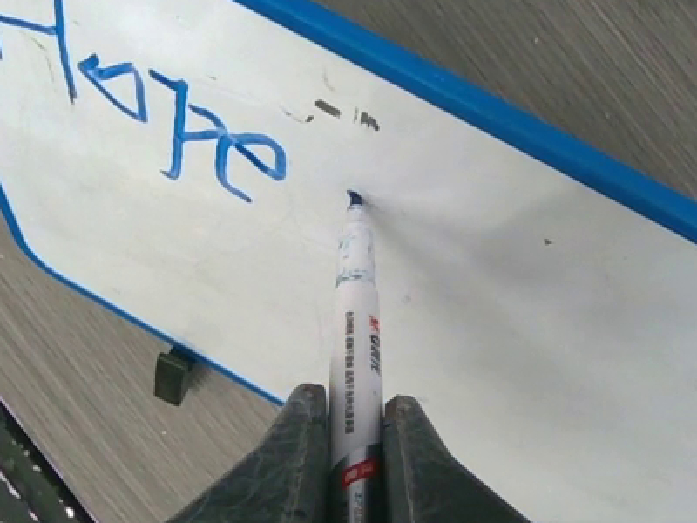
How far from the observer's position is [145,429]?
1.192 ft

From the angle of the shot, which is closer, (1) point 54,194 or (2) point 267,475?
(2) point 267,475

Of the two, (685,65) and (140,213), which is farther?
(685,65)

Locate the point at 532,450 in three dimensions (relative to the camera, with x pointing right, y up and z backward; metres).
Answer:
(0.063, -0.064, -0.250)

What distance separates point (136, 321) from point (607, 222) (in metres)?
0.24

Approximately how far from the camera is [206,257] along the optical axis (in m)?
0.26

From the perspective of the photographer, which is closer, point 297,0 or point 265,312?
point 297,0

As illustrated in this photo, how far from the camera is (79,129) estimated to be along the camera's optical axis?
0.23 m

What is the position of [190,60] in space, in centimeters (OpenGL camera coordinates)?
(-3.7, 4.7, -18.3)

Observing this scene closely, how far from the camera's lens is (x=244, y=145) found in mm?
198

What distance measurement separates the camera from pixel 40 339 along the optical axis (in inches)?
14.52

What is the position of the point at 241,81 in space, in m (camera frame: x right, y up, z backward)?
(-0.025, 0.042, -0.180)

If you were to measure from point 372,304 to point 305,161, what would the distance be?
0.05m

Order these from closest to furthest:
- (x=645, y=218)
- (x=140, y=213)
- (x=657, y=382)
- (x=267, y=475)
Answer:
(x=267, y=475)
(x=645, y=218)
(x=657, y=382)
(x=140, y=213)

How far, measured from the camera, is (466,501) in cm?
8.9

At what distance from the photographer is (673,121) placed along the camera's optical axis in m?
0.33

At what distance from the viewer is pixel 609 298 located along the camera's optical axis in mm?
172

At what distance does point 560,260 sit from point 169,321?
19.5 centimetres

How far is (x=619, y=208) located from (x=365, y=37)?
0.06 m

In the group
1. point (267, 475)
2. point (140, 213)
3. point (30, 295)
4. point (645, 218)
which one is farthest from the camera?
point (30, 295)

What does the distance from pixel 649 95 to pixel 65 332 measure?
29.0 cm

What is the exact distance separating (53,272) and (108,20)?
0.18m

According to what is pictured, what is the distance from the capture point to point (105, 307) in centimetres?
34.6
